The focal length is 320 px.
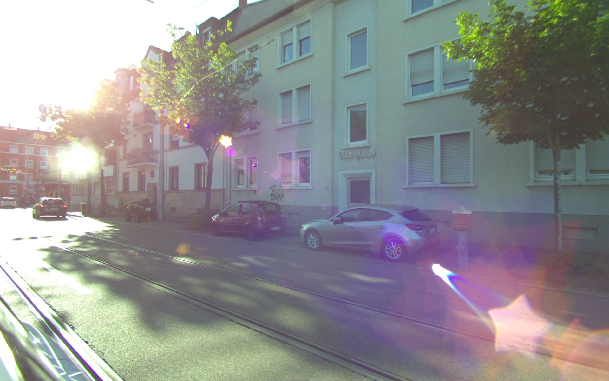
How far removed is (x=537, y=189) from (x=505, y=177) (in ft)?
2.90

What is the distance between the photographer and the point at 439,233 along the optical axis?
8.58 meters

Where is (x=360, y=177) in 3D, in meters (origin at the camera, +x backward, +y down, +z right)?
(-13.56, -0.49, 2.62)

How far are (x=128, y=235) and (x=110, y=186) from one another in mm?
23039

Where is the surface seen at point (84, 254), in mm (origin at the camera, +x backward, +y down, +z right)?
(-8567, 1700, -5825)

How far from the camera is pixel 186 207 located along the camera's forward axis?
22.1 metres

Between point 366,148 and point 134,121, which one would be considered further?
point 134,121

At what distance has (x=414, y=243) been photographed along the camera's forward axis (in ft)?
26.0

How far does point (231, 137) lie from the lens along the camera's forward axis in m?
15.8

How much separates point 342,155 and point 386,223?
6015mm

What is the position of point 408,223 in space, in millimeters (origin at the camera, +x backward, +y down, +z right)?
(-8087, 832, 2785)

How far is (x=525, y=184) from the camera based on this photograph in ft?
30.8

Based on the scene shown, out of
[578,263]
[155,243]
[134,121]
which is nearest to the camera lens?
[578,263]

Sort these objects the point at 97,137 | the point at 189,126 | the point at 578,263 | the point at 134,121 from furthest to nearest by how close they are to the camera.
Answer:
the point at 134,121 → the point at 97,137 → the point at 189,126 → the point at 578,263

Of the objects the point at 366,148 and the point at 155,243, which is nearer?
the point at 155,243

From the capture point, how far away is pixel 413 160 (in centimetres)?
1183

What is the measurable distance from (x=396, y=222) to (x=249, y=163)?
1153 centimetres

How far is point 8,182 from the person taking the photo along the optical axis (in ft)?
259

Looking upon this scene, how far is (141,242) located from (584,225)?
13.4 meters

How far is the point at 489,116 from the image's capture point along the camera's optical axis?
841 cm

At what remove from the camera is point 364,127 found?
16227 millimetres

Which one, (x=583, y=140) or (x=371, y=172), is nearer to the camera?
(x=583, y=140)

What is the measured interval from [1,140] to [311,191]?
9868 cm
